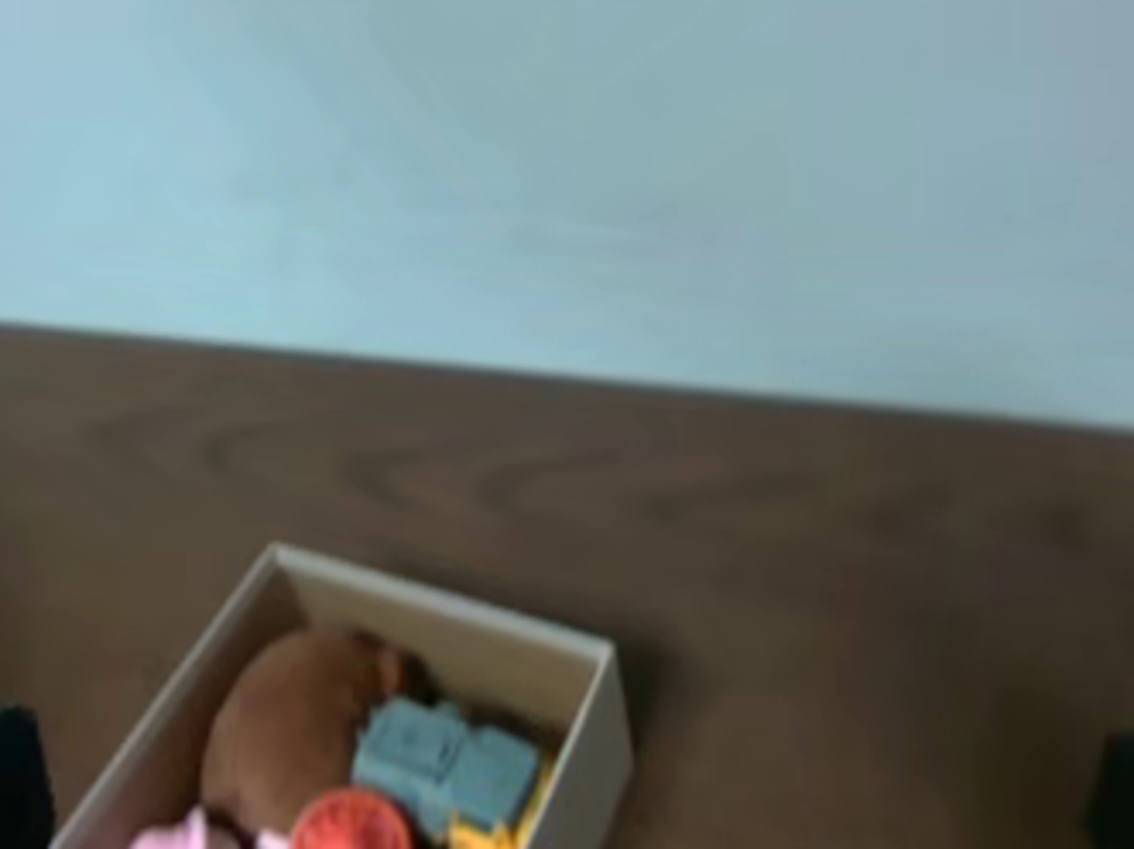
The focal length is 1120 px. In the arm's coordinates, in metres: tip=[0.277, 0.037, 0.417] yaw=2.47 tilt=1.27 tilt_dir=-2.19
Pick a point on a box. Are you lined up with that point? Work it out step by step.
Box: at (512, 662)
Going straight down, the gripper lands: below the picture
Gap right in the picture ~ -0.084 m
Gap up in the picture ~ 0.264 m
Picture right, in the arm's axes = (cos(yaw), sin(yaw)) = (cos(2.47), sin(2.47)) = (-0.783, 0.622)
Picture up, in the arm's axes = (-sin(yaw), cos(yaw)) = (-0.622, -0.783)
Move = gap right * picture right + gap up * picture up = -0.084 * (-0.783, 0.622) + 0.264 * (-0.622, -0.783) = (-0.098, -0.259) m
Goal = tip + move = (0.277, 0.037) + (-0.098, -0.259) = (0.179, -0.222) m
Length of the move = sqrt((-0.098)**2 + (-0.259)**2) = 0.277 m
Lined up (within 0.02 m)? 0.277 >= 0.02, so no
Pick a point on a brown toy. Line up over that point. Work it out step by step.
Brown toy: at (320, 676)
Going straight down, the gripper lands: below the picture
Gap right in the picture ~ -0.171 m
Gap up in the picture ~ 0.252 m
Picture right, in the arm's axes = (cos(yaw), sin(yaw)) = (cos(2.47), sin(2.47)) = (-0.783, 0.622)
Picture up, in the arm's axes = (-sin(yaw), cos(yaw)) = (-0.622, -0.783)
Move = gap right * picture right + gap up * picture up = -0.171 * (-0.783, 0.622) + 0.252 * (-0.622, -0.783) = (-0.023, -0.304) m
Goal = tip + move = (0.277, 0.037) + (-0.023, -0.304) = (0.254, -0.267) m
Length of the move = sqrt((-0.023)**2 + (-0.304)**2) = 0.305 m
Lined up before the move (within 0.02 m)? 0.305 >= 0.02, so no
